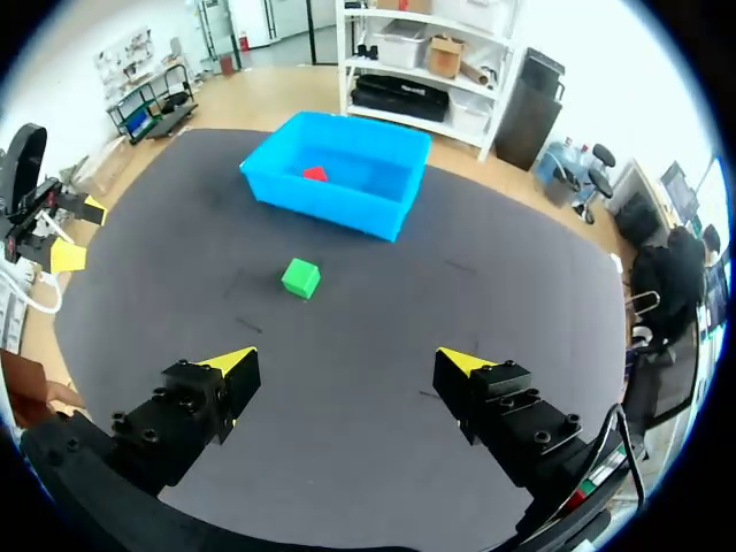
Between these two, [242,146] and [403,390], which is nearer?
[403,390]

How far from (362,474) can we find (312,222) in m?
0.316

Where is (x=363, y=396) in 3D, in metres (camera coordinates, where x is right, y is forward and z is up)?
(0.009, 0.225, -0.131)

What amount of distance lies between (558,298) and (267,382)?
0.410 meters

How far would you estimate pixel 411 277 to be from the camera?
0.288m

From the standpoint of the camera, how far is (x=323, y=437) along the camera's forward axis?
0.666 ft

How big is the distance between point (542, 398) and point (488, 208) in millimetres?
296

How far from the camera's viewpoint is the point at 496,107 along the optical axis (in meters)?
1.173

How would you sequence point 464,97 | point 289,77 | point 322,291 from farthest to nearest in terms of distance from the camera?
1. point 289,77
2. point 464,97
3. point 322,291

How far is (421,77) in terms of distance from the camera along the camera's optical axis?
1.443 metres

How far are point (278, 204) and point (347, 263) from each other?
0.136 metres

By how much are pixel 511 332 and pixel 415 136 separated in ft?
0.998

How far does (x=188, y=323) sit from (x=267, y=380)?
13.3 cm

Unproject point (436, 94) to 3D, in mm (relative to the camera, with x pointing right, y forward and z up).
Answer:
(606, 1403, 1292)

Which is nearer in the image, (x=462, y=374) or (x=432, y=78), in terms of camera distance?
(x=462, y=374)

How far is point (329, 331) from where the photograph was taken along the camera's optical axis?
25.8 centimetres

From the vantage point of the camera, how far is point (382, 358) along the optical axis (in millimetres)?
244

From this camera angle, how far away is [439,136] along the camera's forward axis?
5.334ft

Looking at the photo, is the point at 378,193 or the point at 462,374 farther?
the point at 378,193

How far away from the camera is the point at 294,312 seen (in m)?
0.268

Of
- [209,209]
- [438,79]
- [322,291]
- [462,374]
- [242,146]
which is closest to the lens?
[462,374]

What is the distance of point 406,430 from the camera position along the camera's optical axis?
0.206 meters

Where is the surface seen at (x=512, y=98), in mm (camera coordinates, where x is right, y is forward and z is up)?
(1129, 1148, 1221)
